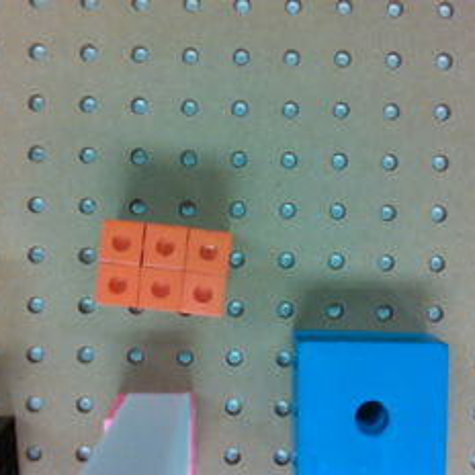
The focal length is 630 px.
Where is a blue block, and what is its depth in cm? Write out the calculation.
Pixel: (369, 390)
Edges: (295, 410), (447, 410)
Apparent size = 447 - 295 = 152 px
True size ≈ 7.0 cm
Distance = focal length · true size / apparent size = 630 · 7.0 / 152 = 29.0 cm
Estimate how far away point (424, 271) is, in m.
0.32
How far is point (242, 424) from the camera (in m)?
0.32
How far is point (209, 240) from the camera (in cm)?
28.0
